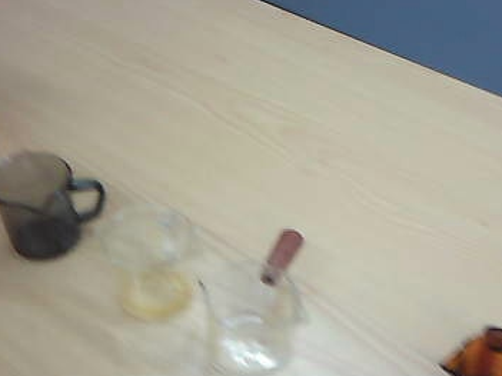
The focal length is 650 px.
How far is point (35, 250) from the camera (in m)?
0.49
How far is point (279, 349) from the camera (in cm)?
45.7
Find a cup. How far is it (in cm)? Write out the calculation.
Pixel: (30, 186)
Opposite edges: (24, 151), (74, 246)
Span in the image = sqrt((74 - 24)^2 + (246 - 151)^2) = 107 px
Actual span ≈ 7.7 cm
Depth = focal length * actual span / span in the image = 650 * 7.7 / 107 = 46.8 cm
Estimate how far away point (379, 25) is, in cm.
73.8
